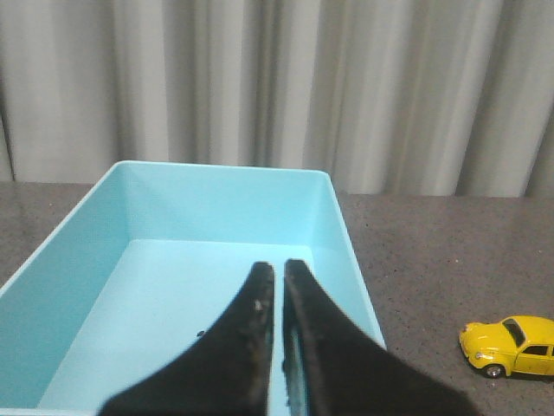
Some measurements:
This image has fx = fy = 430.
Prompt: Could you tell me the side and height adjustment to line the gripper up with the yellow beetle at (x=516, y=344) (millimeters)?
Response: 209 mm to the right / 182 mm down

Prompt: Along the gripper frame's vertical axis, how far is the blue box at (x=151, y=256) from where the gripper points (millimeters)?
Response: 169 mm down

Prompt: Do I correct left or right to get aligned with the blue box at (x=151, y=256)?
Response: left

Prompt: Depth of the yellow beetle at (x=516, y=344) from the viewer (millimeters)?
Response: approximately 371 mm

